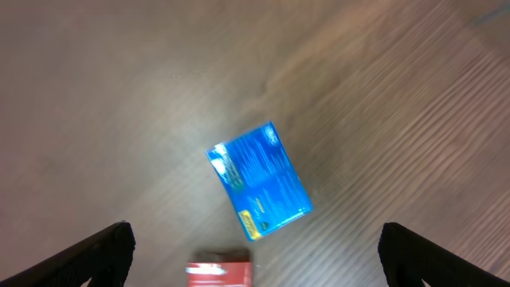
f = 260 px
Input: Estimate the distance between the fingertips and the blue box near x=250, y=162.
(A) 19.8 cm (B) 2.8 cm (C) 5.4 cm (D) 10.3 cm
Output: A
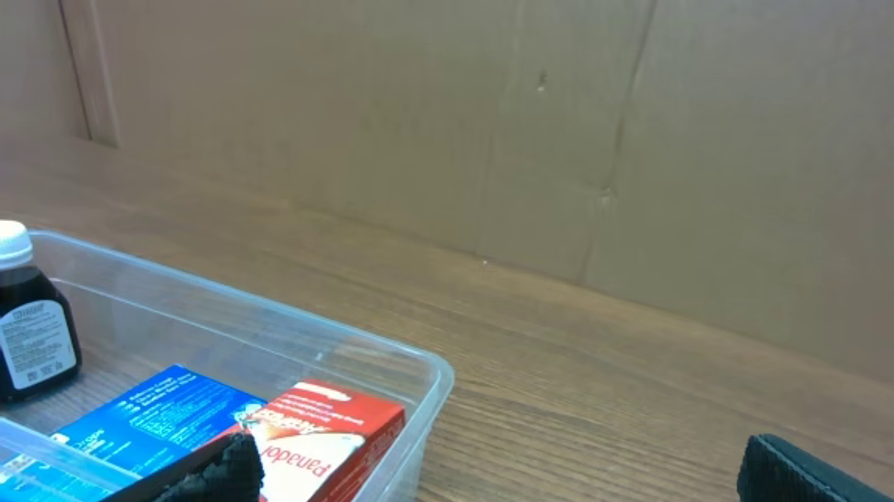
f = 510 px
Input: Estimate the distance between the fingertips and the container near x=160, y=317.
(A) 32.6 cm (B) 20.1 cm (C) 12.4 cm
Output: A
